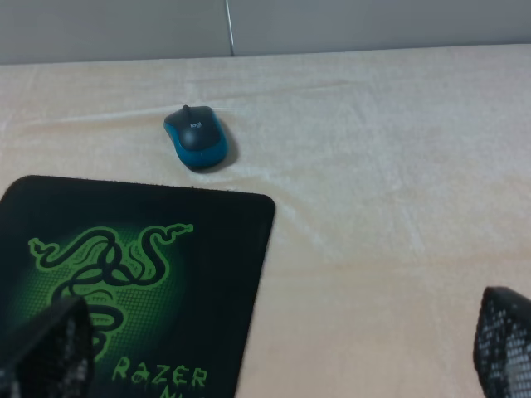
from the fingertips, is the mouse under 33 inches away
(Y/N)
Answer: Y
